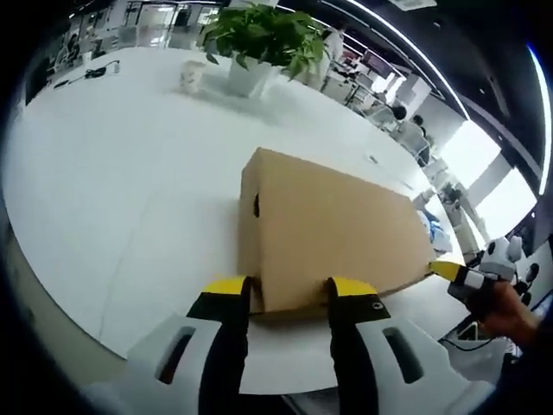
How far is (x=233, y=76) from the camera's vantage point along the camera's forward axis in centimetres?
42.1

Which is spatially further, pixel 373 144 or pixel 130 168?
pixel 373 144

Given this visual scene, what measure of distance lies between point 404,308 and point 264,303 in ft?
1.034

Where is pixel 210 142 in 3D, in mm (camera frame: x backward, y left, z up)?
(-294, 131, 104)

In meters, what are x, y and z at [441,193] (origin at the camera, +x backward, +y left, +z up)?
(-3.088, -3.677, 0.181)

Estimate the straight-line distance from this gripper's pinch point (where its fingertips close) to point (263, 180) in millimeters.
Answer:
75

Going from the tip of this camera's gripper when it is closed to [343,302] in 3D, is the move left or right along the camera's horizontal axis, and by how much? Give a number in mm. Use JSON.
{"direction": "right", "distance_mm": 33}

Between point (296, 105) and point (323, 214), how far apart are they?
1.809 feet

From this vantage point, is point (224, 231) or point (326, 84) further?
point (326, 84)

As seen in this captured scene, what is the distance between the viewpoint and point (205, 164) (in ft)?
0.847

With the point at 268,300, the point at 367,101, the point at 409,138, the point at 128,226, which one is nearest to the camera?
the point at 268,300

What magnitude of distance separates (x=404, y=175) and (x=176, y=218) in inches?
32.87

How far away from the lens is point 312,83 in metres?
2.504

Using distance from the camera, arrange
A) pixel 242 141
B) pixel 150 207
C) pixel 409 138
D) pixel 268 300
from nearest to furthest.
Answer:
pixel 268 300
pixel 150 207
pixel 242 141
pixel 409 138

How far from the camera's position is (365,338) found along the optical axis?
0.050m

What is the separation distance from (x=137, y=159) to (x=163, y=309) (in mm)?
214

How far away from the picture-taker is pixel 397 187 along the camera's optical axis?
0.540 meters

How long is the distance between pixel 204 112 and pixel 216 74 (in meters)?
0.335

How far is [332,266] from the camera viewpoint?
13.0 centimetres

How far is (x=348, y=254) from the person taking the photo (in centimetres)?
14.3

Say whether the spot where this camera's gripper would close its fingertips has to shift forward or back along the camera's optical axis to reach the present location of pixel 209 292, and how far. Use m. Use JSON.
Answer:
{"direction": "back", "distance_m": 0.038}

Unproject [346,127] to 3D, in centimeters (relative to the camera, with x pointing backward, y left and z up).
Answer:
(-67.7, -25.6, 30.0)

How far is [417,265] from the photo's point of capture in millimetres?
188

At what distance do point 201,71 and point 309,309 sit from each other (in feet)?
1.719

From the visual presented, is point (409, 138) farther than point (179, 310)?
Yes

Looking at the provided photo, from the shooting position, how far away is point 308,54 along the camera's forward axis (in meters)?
0.405

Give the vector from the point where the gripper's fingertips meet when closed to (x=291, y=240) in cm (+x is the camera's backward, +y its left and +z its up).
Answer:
(-0.4, -0.8, 2.2)
